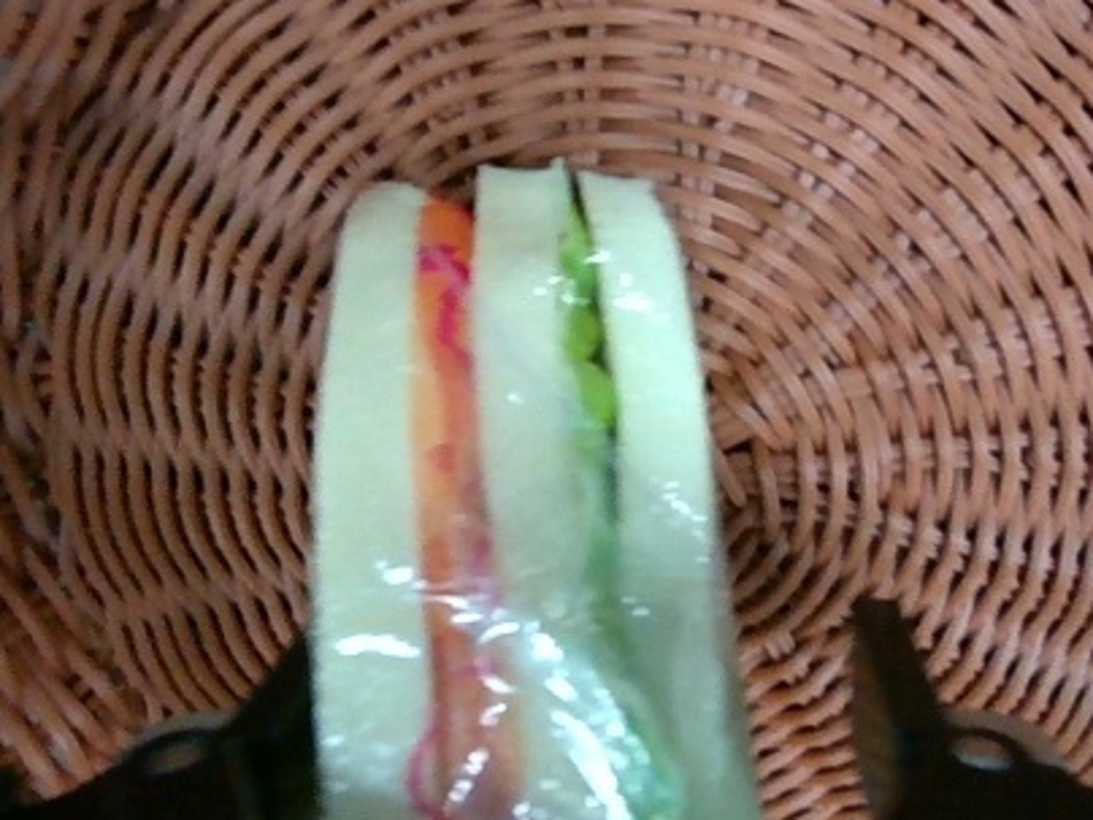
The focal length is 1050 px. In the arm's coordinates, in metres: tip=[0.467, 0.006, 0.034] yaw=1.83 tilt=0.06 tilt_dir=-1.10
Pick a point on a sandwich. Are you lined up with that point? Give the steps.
Sandwich: at (526, 558)
Where the gripper would land: (621, 636)
Gap right in the image ≈ -0.007 m
Gap up in the image ≈ 0.028 m
Image right, in the arm's axes = (cos(yaw), sin(yaw)) = (cos(1.83), sin(1.83)) = (-0.256, 0.967)
Image up, in the arm's axes = (-sin(yaw), cos(yaw)) = (-0.967, -0.256)
Move = gap right * image right + gap up * image up = -0.007 * (-0.256, 0.967) + 0.028 * (-0.967, -0.256) = (-0.025, -0.014) m
Goal = tip + move = (0.467, 0.006) + (-0.025, -0.014) = (0.442, -0.008) m
Length of the move = sqrt((-0.025)^2 + (-0.014)^2) = 0.029 m
Lined up (within 0.02 m)? 0.029 >= 0.02, so no
